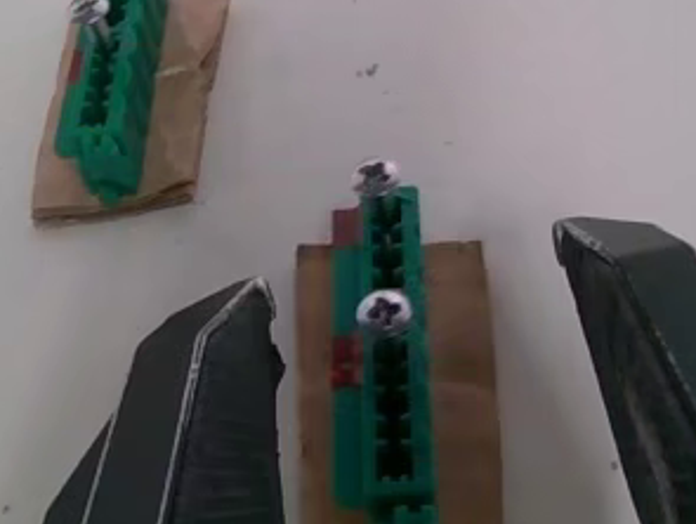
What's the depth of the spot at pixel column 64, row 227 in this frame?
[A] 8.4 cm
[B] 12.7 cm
[B] 12.7 cm
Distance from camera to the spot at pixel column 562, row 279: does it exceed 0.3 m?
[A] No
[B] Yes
[A] No
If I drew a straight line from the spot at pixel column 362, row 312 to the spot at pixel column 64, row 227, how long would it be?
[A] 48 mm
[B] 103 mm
[A] 48 mm
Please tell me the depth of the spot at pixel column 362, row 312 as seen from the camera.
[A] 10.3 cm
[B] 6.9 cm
[A] 10.3 cm
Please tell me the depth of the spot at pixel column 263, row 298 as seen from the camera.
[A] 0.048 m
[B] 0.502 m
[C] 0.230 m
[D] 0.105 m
[D] 0.105 m
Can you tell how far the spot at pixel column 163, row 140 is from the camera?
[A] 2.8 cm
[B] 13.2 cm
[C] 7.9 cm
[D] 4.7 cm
[B] 13.2 cm
